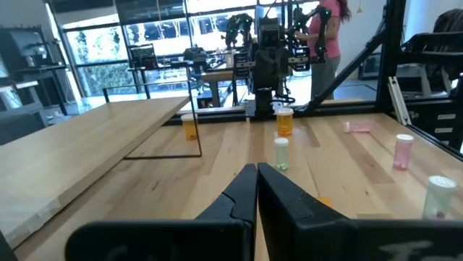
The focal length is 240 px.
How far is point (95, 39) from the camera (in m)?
3.893
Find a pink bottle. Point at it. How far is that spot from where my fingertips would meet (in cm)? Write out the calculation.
Where the fingertips would meet: at (255, 173), depth ≈ 11.0 cm
Pink bottle: at (404, 142), depth ≈ 40.8 cm
Ahead = object depth − fingertip depth = 40.8 − 11.0 = 29.8 cm
Right of the fingertips ≈ 28.9 cm
Down from the fingertips ≈ -0.2 cm
Distance = √(ahead² + right² + down²) = √(29.8² + 28.9² + (-0.2)²) = 41.5 cm
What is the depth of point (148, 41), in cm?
384.5
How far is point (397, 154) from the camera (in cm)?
42.6
